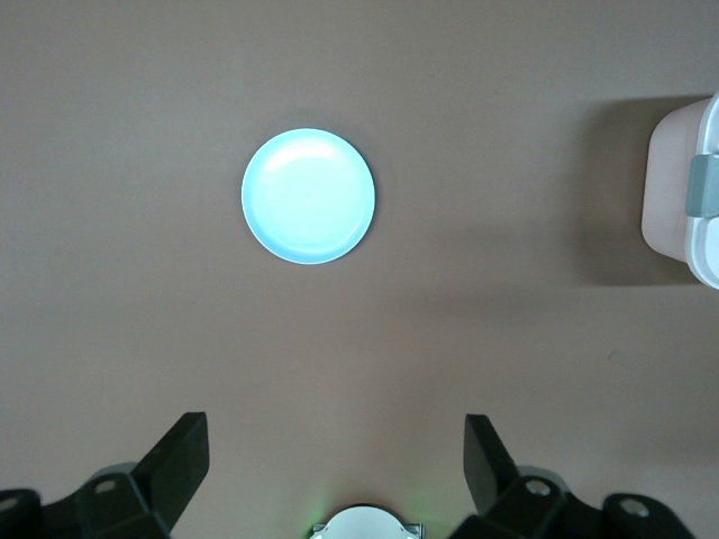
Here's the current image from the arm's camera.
Operator: How far is the light blue plate from where the picture was taken? (in inches) Digits only.
Robot: 24.1
Operator: i need the depth for the spot at pixel (x=108, y=255)
(in inches) Digits only.
Robot: 25.6
Operator: Point to a white lidded box, then give the depth in inches.
Robot: (x=686, y=191), 19.1 in
Operator: Could you estimate how far the spot at pixel (x=56, y=165) is from the camera? (in inches) Digits only.
Robot: 24.5
